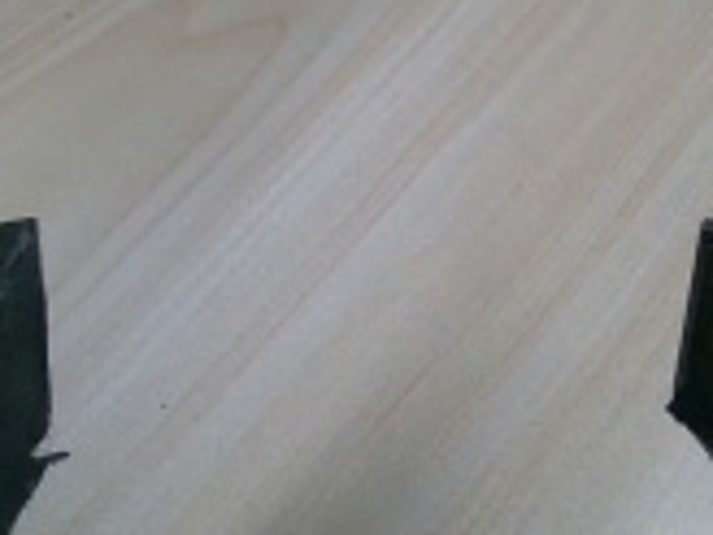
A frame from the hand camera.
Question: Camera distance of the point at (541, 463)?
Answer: The camera is 6.7 inches from the point at (541, 463).

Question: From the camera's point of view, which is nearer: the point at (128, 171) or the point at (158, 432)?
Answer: The point at (158, 432) is the nearer one.

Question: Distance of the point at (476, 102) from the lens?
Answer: I'd estimate 8.3 inches.

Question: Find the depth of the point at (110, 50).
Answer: 8.1 inches from the camera.

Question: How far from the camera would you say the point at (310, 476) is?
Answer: Estimated at 6.4 inches.

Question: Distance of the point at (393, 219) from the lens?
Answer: I'd estimate 7.5 inches.

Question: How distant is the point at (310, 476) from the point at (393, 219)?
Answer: About 2.2 inches.

